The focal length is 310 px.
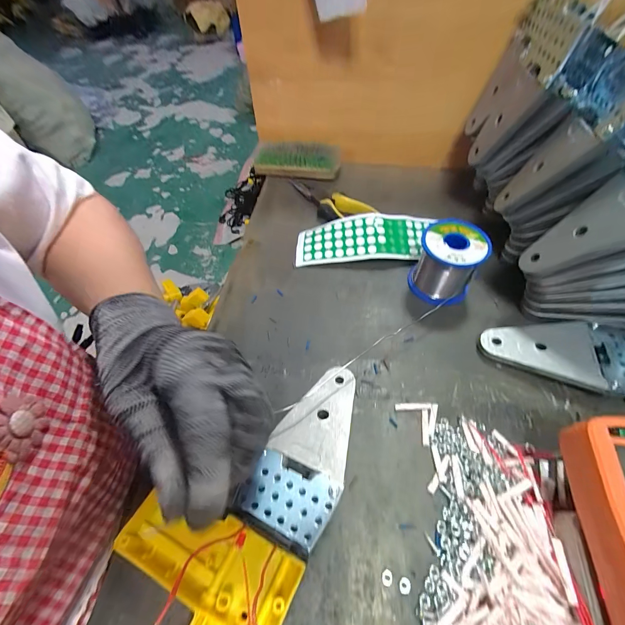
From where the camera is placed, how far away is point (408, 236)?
38.5cm

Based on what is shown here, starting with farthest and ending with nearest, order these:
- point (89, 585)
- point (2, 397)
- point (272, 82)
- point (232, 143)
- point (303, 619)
point (232, 143)
point (272, 82)
point (89, 585)
point (303, 619)
point (2, 397)

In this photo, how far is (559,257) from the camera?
26.4 centimetres

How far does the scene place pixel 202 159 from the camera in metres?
2.28

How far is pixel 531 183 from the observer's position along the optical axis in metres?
0.30

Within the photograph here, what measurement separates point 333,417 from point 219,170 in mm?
2212

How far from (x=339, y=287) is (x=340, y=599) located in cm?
26.5

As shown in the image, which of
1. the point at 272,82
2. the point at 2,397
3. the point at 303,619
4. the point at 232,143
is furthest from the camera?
the point at 232,143

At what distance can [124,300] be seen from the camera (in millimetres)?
216

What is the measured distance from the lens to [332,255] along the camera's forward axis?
1.233 ft

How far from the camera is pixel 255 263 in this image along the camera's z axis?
0.39m

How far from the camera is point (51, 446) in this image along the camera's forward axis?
19.9cm

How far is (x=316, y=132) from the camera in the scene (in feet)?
1.69

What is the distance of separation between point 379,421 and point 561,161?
0.28 meters

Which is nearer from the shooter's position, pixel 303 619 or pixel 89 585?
pixel 303 619

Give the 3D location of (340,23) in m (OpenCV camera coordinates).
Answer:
(0.031, -0.327, 0.350)

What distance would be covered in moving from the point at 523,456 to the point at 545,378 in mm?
83

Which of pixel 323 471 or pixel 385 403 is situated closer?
pixel 323 471

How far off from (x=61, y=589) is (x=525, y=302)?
46.2 cm

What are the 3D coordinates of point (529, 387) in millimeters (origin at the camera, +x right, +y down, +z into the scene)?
(200, 69, 285)

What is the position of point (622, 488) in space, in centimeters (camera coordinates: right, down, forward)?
(17.1, 9.7, 17.0)

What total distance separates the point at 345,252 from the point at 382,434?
0.691 feet

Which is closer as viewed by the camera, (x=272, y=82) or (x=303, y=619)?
(x=303, y=619)
